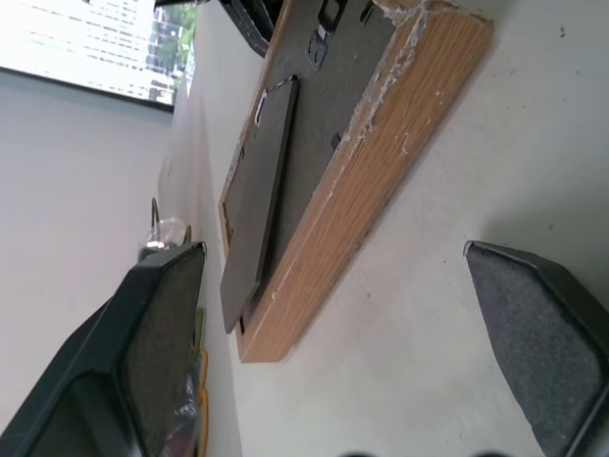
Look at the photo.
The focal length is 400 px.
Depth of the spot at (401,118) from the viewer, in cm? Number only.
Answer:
11.0
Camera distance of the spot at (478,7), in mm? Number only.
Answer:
105
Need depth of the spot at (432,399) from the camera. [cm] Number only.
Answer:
10.8
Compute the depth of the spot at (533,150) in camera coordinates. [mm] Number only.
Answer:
92
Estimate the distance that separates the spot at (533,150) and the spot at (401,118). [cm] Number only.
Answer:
3.4
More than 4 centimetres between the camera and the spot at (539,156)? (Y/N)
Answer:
Y
